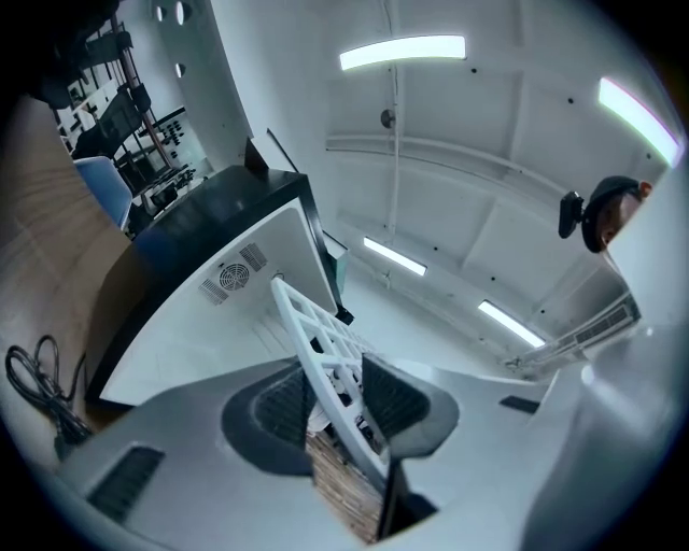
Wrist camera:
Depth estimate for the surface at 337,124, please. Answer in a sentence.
The distance from the camera to the surface at 337,124 is 2.103 metres.

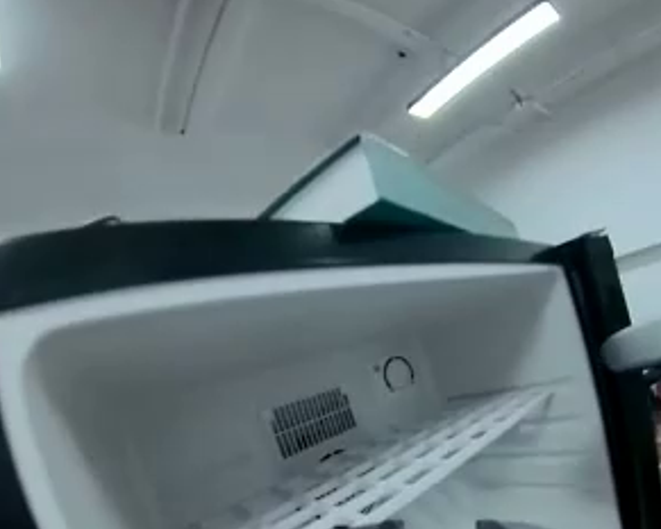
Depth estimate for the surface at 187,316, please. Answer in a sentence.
The distance from the camera to the surface at 187,316 is 0.123 metres.

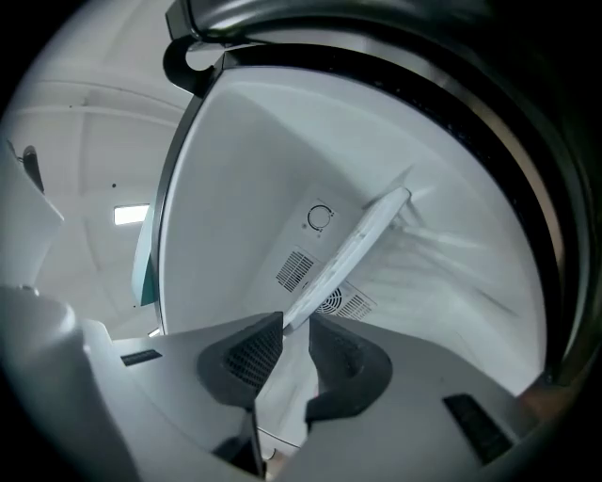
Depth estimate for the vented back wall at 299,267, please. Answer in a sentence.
The distance from the camera to the vented back wall at 299,267 is 0.273 metres.

